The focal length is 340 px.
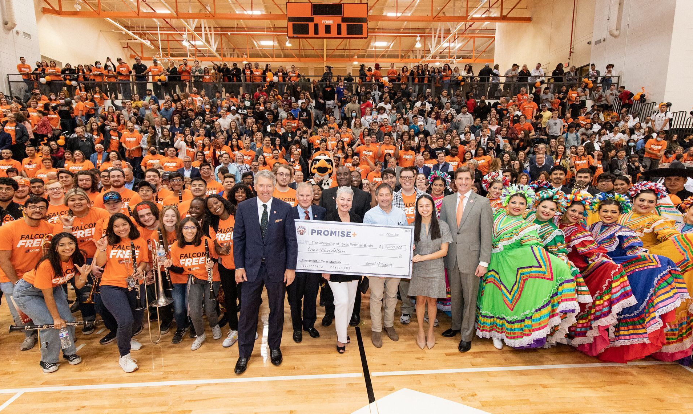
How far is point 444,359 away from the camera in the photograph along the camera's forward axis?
12.4ft

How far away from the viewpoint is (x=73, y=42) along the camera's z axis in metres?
19.8

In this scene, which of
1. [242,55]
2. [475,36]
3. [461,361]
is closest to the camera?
[461,361]

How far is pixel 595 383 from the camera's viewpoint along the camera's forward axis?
11.2 feet

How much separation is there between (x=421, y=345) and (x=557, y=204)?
222cm

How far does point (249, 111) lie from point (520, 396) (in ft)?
37.0

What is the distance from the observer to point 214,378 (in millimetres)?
3450

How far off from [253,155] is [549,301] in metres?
7.45

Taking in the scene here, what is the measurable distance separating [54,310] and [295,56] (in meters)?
28.4

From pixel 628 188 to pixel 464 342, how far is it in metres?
3.39

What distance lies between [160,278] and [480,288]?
3.52m

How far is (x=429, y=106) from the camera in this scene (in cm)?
1301

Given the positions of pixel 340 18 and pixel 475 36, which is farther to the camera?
pixel 475 36

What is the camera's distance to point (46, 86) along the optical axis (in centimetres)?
1297

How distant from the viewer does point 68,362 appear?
3.70 metres

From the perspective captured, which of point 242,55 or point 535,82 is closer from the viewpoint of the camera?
point 535,82

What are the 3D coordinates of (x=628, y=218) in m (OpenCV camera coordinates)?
(3.34, 0.13, 4.11)

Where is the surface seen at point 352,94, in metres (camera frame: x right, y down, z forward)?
(0.24, -4.69, 14.13)

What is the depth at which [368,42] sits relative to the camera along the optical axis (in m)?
25.5

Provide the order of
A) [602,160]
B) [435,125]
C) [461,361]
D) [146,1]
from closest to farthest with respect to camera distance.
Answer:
[461,361]
[602,160]
[435,125]
[146,1]

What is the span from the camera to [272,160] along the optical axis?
877 centimetres

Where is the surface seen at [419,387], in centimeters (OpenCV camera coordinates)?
(70, 173, 330)

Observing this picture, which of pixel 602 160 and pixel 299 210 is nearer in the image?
pixel 299 210
